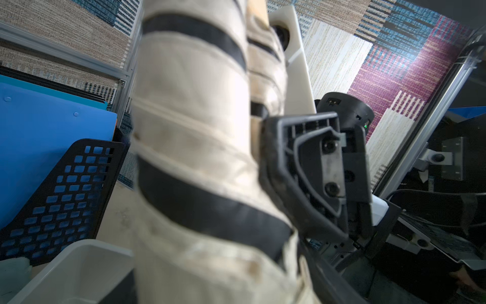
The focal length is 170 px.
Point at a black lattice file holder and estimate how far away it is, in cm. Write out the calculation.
Pixel: (59, 216)
Edges: (43, 181), (98, 227)
Span in the image = sqrt((98 - 43)^2 + (227 - 181)^2) = 72 px
True span: about 15.5 cm
Depth = focal length * true span / span in the image = 170 * 15.5 / 72 = 36.6 cm
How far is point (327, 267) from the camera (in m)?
0.076
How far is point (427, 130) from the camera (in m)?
0.510
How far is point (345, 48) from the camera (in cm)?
52.6
